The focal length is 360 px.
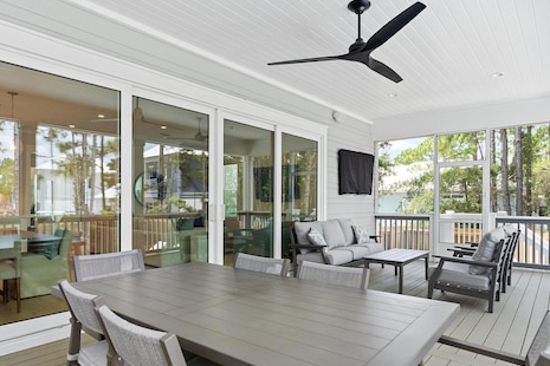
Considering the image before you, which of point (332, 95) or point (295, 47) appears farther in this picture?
point (332, 95)

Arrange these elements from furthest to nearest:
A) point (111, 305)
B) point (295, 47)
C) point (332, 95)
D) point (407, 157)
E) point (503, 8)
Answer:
point (407, 157) → point (332, 95) → point (295, 47) → point (503, 8) → point (111, 305)

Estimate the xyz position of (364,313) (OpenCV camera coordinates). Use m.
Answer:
(0.41, 0.60, 1.55)

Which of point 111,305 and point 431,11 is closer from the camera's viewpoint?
point 111,305

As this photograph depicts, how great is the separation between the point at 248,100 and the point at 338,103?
6.83 feet

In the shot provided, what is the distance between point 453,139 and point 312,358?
6.58 meters

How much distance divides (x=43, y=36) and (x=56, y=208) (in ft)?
4.67

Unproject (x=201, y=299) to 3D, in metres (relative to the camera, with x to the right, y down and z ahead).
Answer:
(-0.38, 0.61, 1.85)

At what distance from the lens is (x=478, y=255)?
386 centimetres

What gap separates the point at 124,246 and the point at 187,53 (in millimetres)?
2233

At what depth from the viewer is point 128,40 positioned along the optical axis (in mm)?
3715

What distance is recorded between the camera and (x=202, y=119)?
14.5 ft

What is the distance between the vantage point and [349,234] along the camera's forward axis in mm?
6078

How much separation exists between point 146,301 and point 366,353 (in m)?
1.17

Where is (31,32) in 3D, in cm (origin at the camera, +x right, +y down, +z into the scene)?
(-192, -118, 308)

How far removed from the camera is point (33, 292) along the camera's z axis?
10.2ft

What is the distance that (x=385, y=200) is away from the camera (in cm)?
764

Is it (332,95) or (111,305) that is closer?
(111,305)

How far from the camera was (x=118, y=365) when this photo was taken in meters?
1.35

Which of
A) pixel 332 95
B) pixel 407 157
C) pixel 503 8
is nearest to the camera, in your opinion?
pixel 503 8

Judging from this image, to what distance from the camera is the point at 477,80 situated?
510 centimetres

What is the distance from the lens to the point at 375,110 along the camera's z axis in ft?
22.4

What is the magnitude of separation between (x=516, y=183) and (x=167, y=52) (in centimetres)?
655
